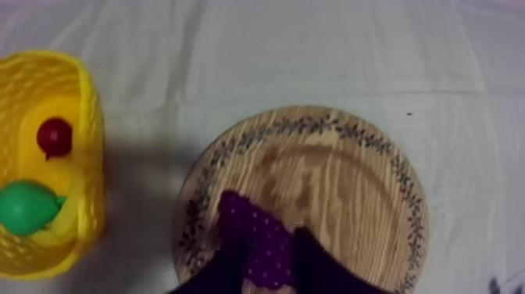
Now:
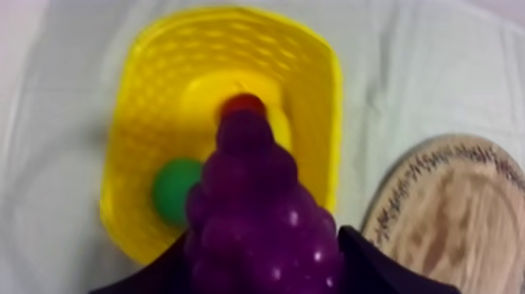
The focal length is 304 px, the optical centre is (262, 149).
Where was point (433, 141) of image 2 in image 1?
[245, 122]
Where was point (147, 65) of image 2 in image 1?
out of view
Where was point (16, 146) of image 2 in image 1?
out of view
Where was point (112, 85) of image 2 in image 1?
out of view
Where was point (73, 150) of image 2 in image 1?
out of view
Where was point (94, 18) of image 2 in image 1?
out of view
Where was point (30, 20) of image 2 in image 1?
out of view
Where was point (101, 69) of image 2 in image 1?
out of view
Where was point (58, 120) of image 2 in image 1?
out of view
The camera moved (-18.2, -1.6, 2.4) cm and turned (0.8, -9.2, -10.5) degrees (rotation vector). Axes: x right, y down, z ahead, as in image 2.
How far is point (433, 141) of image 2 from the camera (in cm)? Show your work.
Match in image 1: (245, 122)
Lens distortion: too large to triangulate
Depth: about 35.5 cm
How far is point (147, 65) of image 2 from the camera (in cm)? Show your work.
Match in image 1: out of view, so can't triangulate
Depth: about 28.2 cm
